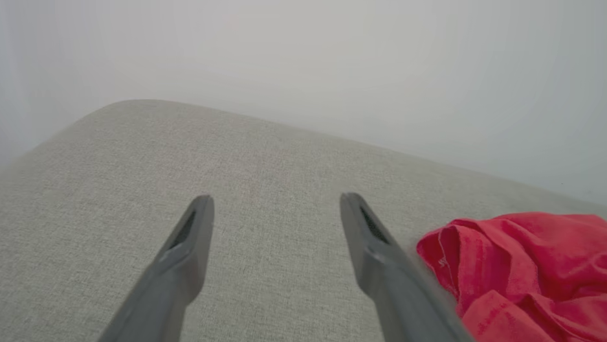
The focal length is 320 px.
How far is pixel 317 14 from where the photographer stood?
51.6cm

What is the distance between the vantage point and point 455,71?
1.853ft

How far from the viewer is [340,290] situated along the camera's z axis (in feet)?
0.794

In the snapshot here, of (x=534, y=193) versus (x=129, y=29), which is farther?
(x=129, y=29)

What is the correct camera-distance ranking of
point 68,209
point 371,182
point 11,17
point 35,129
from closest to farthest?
point 68,209, point 371,182, point 11,17, point 35,129

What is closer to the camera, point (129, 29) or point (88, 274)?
point (88, 274)

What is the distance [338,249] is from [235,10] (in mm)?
437

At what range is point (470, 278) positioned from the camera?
0.733ft

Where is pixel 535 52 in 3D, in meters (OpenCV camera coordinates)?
(0.391, -0.199, 0.544)

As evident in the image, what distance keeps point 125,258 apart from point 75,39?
1.788ft

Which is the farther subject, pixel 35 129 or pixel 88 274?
pixel 35 129

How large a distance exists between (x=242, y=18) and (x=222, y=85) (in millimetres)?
128

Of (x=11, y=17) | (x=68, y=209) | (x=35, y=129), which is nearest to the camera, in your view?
(x=68, y=209)

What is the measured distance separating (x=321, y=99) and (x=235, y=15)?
211 millimetres

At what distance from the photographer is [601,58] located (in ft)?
1.792

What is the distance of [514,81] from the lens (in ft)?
1.876

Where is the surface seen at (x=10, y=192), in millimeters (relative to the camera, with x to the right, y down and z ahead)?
(-262, 20, 260)

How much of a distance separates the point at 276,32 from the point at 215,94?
16.7cm

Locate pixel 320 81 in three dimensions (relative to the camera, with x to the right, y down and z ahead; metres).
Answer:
(0.031, -0.164, 0.579)

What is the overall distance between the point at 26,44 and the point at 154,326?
2.558 feet

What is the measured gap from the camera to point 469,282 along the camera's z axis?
0.223 metres

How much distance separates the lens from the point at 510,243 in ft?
0.772

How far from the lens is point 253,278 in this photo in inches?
9.25
